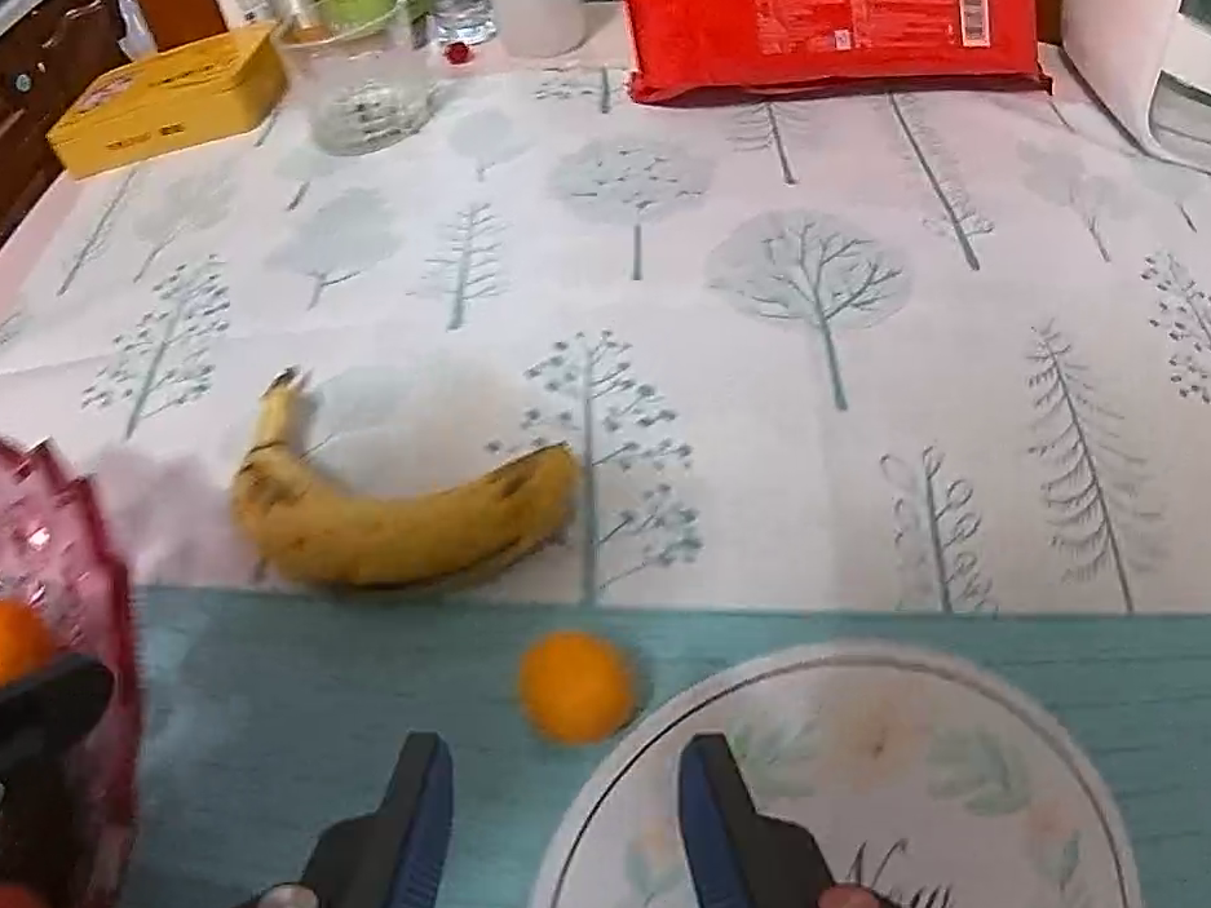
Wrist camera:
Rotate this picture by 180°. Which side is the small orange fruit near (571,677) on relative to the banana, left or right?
left

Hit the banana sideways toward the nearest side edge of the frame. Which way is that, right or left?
left

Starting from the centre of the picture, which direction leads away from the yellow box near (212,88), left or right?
right

